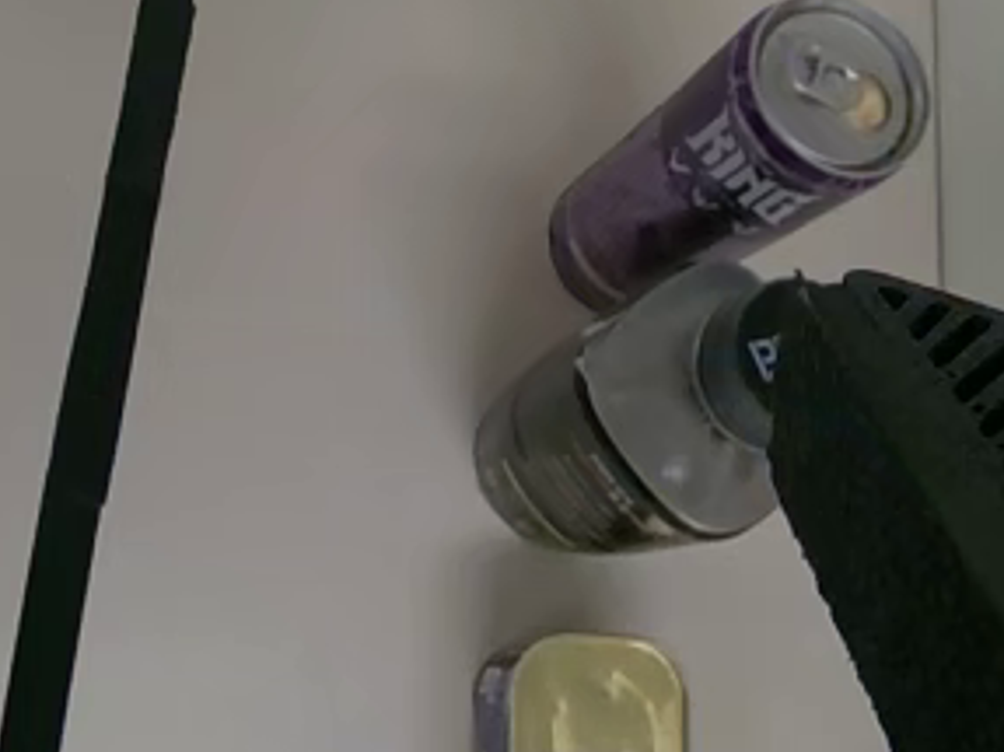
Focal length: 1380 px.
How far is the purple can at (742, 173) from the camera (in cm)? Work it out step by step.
Physical size ≈ 5.1 cm
Endpoints: (692, 77), (775, 235)
Size in the image = sqrt((775 - 692)^2 + (235 - 77)^2) = 178 px
Distance = focal length * physical size / size in the image = 1380 * 5.1 / 178 = 39.5 cm
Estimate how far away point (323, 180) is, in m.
0.486
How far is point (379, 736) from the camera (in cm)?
43.3
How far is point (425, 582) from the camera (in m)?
0.452
